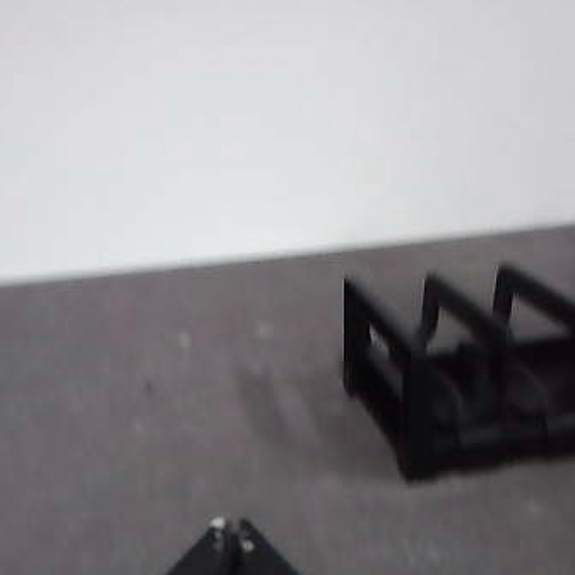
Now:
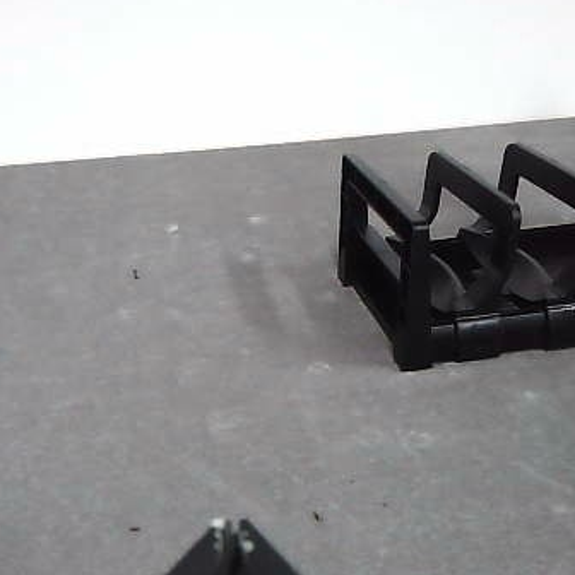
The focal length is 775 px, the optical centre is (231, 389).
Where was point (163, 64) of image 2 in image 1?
[174, 186]
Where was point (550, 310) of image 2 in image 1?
[548, 422]
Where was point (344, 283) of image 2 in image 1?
[350, 394]
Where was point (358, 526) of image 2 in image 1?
out of view
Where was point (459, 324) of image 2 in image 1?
[460, 436]
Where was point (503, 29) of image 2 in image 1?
[493, 148]
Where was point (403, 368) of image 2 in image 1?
[407, 479]
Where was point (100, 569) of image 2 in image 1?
out of view
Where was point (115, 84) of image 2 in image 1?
[129, 205]
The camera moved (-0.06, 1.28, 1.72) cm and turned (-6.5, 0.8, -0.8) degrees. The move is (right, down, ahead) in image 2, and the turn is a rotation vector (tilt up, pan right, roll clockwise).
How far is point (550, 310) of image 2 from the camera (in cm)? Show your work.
Same point in image 1: (548, 422)
Lens distortion: small
With the camera's turn undone = (548, 422) rotated by (6.5, -0.8, 0.8) degrees = (536, 338)
Disparity in y = 338 - 310 = 28 px
Pixels from centre = 338 - 389 = -51 px
Depth = (focal length * move down - pixels from centre * move ahead) / disparity = (775 * 1.28 - (-51) * 1.72) / 28 = (992 - (-87.72)) / 28 = 1079.72 / 28 = 38.6 cm
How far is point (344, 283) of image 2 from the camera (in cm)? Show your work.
Same point in image 1: (350, 394)
Lens distortion: small
With the camera's turn undone = (350, 394) rotated by (6.5, -0.8, 0.8) degrees = (340, 307)
Disparity in y = 307 - 283 = 24 px
Pixels from centre = 307 - 389 = -82 px
Depth = (focal length * move down - pixels from centre * move ahead) / disparity = (775 * 1.28 - (-82) * 1.72) / 24 = (992 - (-141.04)) / 24 = 1133.04 / 24 = 47.2 cm
